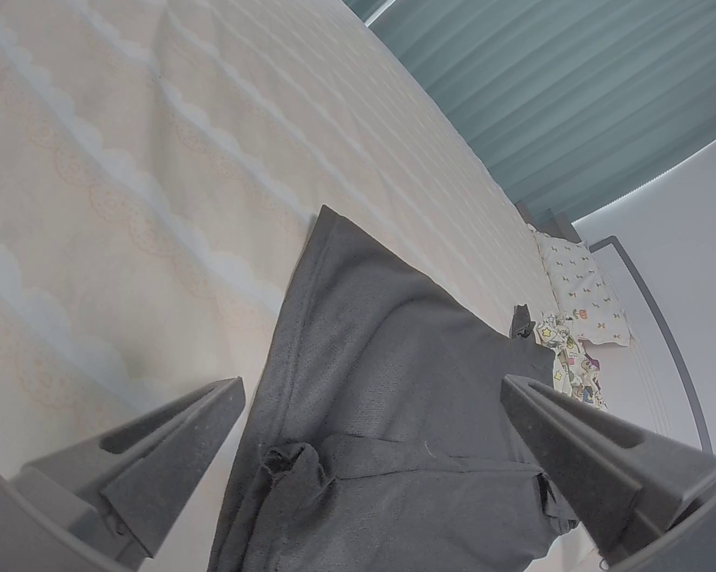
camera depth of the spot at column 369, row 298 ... 20.2 centimetres
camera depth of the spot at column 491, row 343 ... 34.5 centimetres
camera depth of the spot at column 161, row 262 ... 11.9 centimetres
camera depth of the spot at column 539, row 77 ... 102.2 centimetres
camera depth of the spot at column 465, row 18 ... 90.2 centimetres
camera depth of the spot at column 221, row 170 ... 16.1 centimetres
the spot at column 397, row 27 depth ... 100.0 centimetres
